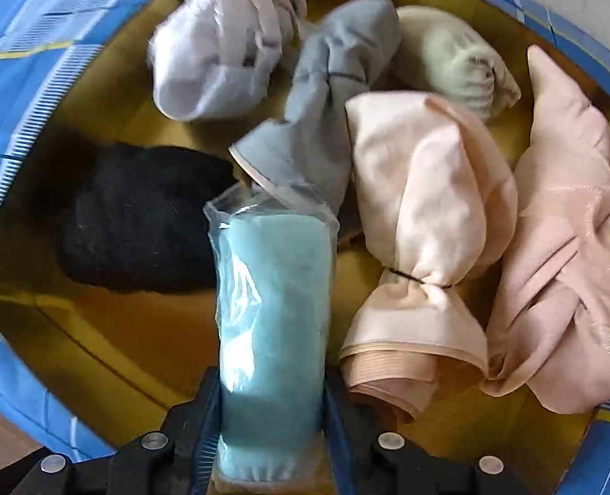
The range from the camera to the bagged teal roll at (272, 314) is 90 millimetres.
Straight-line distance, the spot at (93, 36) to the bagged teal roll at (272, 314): 283 millimetres.
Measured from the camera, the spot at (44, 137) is 134 millimetres away.
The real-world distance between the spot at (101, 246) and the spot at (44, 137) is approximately 74 millimetres.
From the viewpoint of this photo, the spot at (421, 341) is 105 millimetres away.
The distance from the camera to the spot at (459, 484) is 59 millimetres.
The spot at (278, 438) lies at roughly 93 millimetres from the camera.
